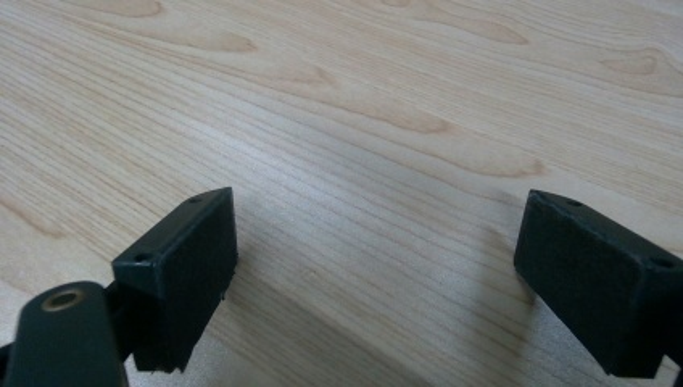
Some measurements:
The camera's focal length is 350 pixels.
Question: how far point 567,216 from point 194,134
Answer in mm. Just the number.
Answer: 114

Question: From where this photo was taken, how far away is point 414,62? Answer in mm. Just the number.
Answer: 139

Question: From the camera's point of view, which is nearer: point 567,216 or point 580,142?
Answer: point 567,216

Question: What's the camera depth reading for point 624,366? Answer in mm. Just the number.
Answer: 64

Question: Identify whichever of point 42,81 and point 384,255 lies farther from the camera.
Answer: point 42,81

